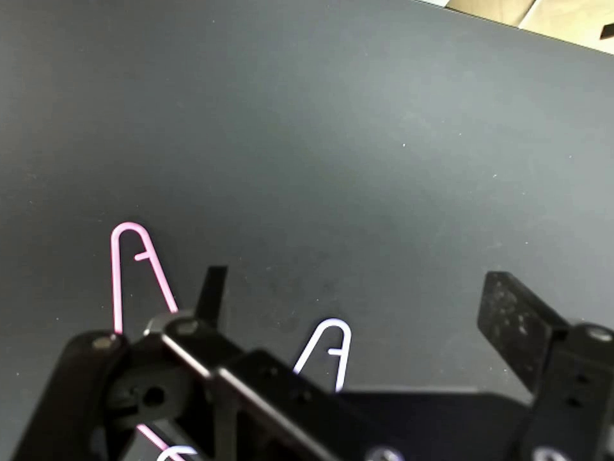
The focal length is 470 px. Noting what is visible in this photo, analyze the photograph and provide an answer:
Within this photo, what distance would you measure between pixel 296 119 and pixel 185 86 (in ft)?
0.365

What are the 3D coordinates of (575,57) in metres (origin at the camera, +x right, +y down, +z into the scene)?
(0.252, -0.163, 0.466)

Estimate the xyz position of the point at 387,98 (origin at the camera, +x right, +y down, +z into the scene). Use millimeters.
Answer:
(76, -127, 461)

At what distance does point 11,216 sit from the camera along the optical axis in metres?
0.459

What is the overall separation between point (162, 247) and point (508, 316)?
39.3cm

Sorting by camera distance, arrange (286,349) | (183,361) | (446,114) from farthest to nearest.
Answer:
(286,349)
(446,114)
(183,361)

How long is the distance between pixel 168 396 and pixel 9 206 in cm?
44.0

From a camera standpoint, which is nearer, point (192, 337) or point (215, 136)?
point (192, 337)

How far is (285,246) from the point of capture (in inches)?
19.26

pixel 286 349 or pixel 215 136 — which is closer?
pixel 215 136

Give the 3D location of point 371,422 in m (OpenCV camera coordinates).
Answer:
(0.011, 0.032, 0.079)

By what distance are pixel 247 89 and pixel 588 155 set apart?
343 mm

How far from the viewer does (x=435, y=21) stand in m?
0.447

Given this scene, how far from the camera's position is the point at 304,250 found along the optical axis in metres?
0.492

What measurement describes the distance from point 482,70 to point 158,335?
44.1 centimetres

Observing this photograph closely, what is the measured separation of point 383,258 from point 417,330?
0.092 meters

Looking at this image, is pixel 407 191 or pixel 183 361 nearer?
pixel 183 361

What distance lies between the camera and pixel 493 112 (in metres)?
0.473

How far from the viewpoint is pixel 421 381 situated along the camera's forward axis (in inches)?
21.33

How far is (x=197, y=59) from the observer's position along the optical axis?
1.433 feet

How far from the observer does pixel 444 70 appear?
459 millimetres

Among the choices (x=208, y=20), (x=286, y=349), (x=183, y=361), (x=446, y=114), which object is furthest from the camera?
(x=286, y=349)

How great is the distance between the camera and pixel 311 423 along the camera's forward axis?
7.8 cm
